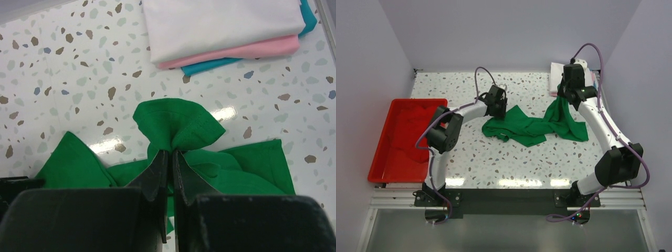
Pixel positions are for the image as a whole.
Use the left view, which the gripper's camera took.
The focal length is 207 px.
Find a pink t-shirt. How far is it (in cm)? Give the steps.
Position in the image: (252, 51)
Endpoints: (159, 68), (299, 43)
Apparent span = sqrt((299 - 159)^2 + (68 - 43)^2) = 142 px
Real span: about 23.0 cm
Depth = focal length * real span / apparent span = 207 * 23.0 / 142 = 33.5 cm
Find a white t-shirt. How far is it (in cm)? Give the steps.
Position in the image: (220, 23)
Endpoints: (148, 31), (300, 10)
Apparent span = sqrt((300 - 148)^2 + (31 - 10)^2) = 153 px
Real span: about 23.1 cm
Depth = focal length * real span / apparent span = 207 * 23.1 / 153 = 31.3 cm
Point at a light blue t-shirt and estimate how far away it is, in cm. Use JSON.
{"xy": [207, 66], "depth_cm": 36.0}
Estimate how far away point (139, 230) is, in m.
0.037
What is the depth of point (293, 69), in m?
0.360
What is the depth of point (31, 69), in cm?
39.6
